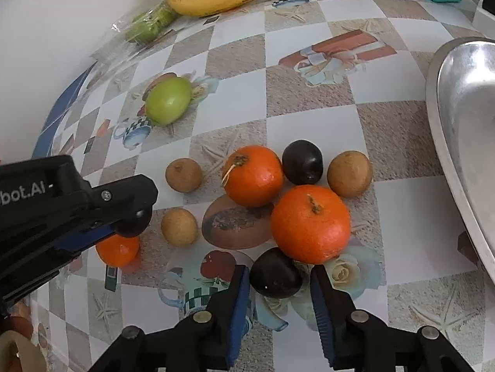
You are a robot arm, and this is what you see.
the big orange at (309, 218) grip opening	3.8cm
direct distance the brown round fruit at (351, 172)–the big orange at (309, 218)	3.4cm
depth reading for the big orange at (309, 218)	10.6cm
